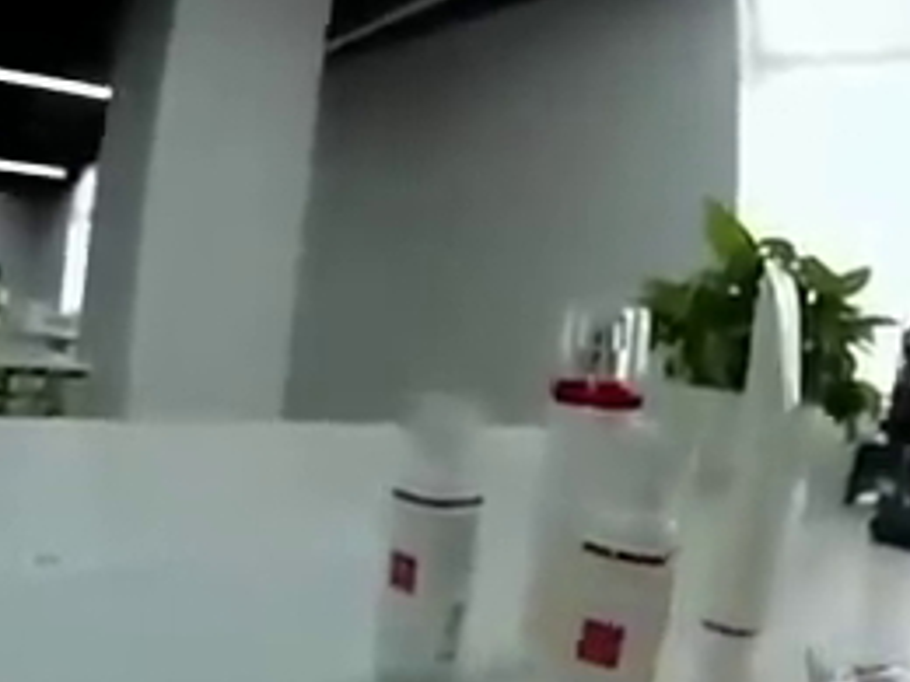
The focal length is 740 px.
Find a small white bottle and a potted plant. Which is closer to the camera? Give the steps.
Small white bottle: at (435, 498), depth ≈ 28.6 cm
Potted plant: at (705, 309), depth ≈ 90.8 cm
Depths: 28.6 < 90.8
Closer: small white bottle
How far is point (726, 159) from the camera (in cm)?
220.1
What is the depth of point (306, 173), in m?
2.939
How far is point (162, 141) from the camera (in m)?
2.575
